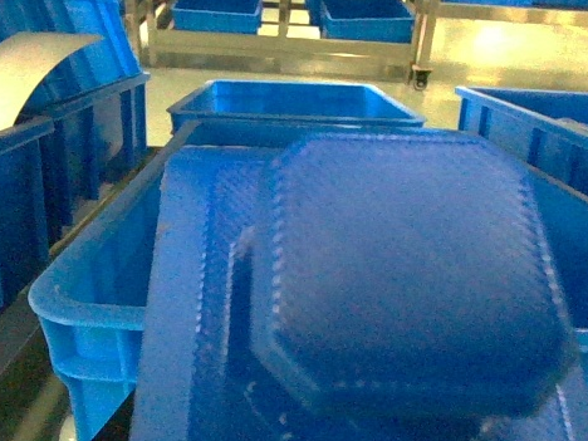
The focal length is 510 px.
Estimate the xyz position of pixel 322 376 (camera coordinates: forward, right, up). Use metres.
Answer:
(0.058, 0.003, -0.018)

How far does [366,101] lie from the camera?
98.7cm

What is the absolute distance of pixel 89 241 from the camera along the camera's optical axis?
9.97 inches

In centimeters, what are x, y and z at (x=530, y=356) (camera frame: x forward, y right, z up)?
(5.9, 2.7, -1.6)

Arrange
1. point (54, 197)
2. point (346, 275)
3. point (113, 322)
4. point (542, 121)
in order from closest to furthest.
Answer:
point (346, 275)
point (113, 322)
point (54, 197)
point (542, 121)

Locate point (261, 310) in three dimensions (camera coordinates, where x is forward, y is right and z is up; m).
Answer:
(0.061, -0.004, -0.011)

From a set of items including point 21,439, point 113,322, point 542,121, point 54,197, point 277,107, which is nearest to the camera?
point 113,322

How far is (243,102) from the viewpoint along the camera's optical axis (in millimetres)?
1009

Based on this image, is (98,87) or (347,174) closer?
(347,174)

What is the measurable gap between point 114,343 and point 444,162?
0.16 metres

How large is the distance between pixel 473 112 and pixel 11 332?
0.83m

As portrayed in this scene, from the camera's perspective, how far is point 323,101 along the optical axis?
1.01 m

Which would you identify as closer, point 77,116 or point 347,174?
point 347,174

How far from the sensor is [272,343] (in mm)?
59

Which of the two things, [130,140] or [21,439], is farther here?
[130,140]

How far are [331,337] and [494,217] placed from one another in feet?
0.09

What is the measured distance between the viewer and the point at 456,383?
0.06 m

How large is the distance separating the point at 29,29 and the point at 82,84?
0.330 ft

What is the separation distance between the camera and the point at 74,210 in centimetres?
66.3

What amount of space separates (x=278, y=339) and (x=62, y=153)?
0.60m

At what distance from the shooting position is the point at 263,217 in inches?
2.67

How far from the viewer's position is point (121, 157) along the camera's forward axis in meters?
0.86

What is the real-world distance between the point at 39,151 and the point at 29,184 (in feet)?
0.12
